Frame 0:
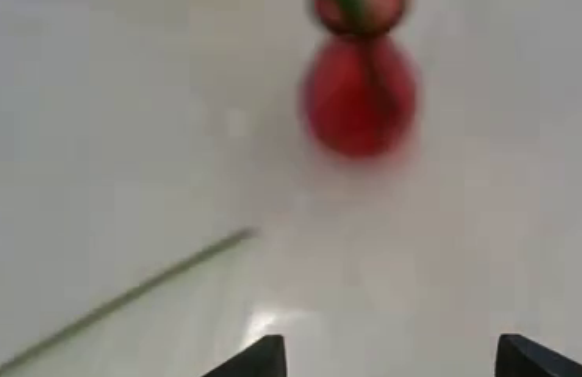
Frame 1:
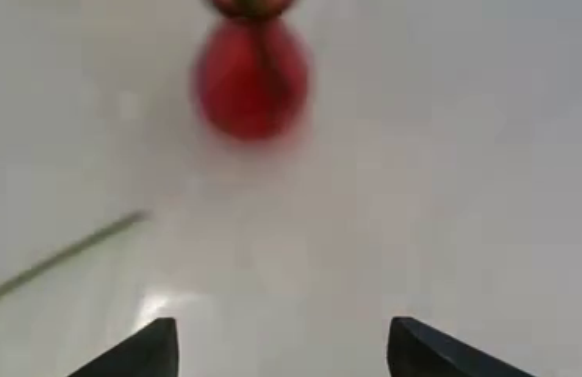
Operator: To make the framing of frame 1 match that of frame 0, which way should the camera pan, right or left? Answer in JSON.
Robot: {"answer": "left"}
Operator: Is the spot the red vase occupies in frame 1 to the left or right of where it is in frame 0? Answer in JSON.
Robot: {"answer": "left"}
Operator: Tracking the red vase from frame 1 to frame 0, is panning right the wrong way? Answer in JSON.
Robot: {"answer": "no"}
